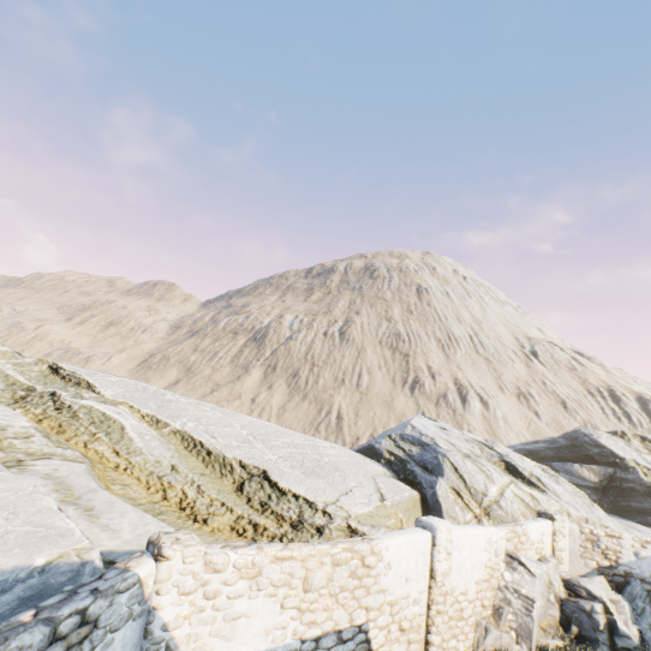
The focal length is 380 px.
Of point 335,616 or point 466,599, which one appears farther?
point 466,599

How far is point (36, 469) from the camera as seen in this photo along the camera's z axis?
768cm

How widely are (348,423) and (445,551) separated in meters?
34.1

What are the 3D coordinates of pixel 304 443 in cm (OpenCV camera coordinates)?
(-80, 442, 1403)

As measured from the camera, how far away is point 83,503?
724 centimetres

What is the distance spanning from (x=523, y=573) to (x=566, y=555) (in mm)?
3138

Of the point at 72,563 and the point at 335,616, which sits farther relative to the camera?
the point at 335,616

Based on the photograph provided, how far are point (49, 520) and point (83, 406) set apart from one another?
6360mm

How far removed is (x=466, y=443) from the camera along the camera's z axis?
736 inches

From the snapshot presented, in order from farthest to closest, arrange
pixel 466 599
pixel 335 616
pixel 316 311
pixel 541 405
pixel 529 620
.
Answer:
pixel 316 311 > pixel 541 405 > pixel 529 620 > pixel 466 599 > pixel 335 616

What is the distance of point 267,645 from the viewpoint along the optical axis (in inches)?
245

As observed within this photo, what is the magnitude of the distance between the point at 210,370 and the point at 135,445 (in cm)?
4628

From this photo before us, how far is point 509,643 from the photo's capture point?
32.5 feet

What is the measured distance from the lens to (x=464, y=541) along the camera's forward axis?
387 inches

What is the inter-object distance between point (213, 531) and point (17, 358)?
877 centimetres

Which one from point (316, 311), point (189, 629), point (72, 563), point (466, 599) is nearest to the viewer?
point (72, 563)

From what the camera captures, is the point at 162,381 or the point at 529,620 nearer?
the point at 529,620

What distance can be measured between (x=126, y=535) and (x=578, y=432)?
29.3m

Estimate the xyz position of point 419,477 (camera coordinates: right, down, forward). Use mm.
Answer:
(3526, 5779, 14473)

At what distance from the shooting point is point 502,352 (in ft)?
199

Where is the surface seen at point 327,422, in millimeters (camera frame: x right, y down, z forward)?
(136, 10951, 42612)

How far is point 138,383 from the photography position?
516 inches

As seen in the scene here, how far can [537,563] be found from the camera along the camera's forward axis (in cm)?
1116
